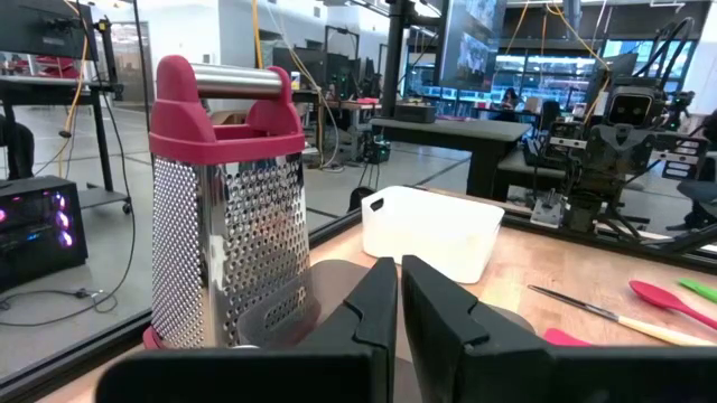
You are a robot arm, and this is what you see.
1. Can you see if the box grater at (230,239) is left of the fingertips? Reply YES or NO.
YES.
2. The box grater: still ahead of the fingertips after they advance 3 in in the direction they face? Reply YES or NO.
YES.
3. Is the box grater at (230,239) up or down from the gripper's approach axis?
Down.
